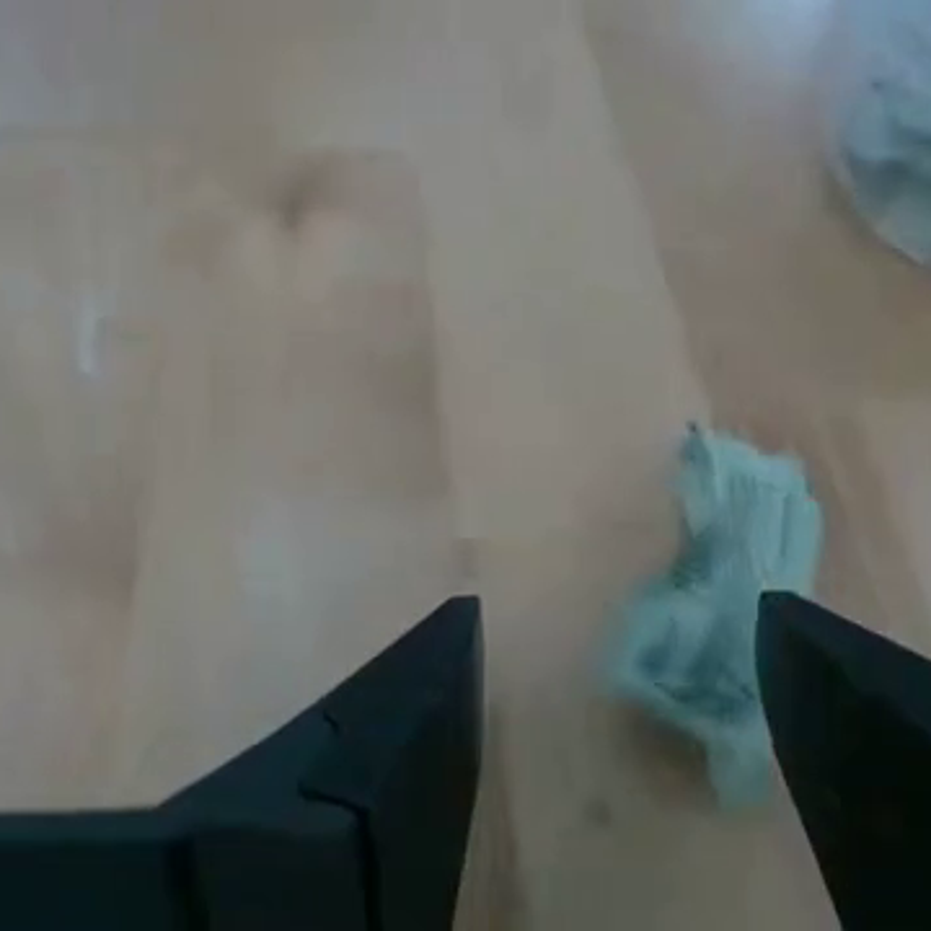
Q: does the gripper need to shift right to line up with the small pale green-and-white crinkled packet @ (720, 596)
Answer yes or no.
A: yes
